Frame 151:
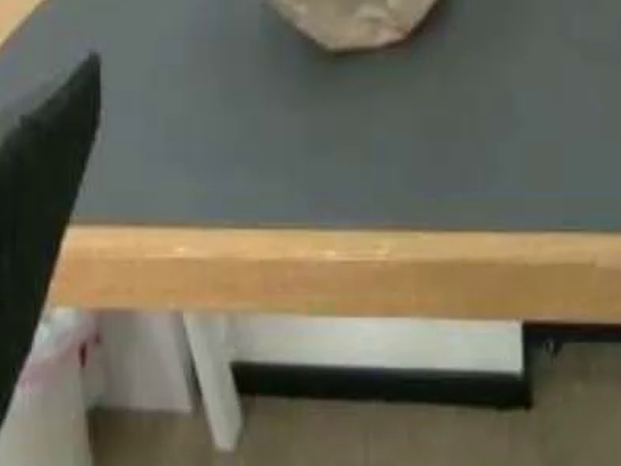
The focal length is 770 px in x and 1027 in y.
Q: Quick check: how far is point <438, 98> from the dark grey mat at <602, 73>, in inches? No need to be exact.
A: 3 inches
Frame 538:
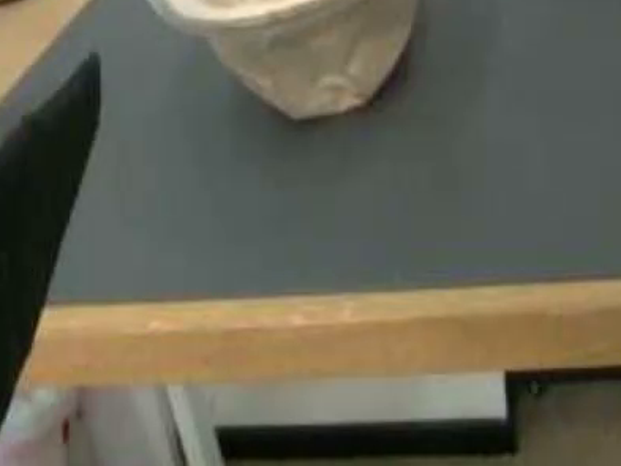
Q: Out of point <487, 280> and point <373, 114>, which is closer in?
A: point <487, 280>
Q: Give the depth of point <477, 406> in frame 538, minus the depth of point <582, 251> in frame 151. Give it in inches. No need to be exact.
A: 37 inches
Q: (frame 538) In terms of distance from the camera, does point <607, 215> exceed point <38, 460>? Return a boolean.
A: false
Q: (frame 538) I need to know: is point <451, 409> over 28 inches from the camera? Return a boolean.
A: true
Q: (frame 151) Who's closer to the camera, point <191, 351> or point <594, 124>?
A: point <594, 124>
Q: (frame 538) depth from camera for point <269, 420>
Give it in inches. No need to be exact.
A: 50 inches
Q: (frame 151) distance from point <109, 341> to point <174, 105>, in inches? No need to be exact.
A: 38 inches
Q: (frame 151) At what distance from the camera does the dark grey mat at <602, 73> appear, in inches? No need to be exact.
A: 13 inches
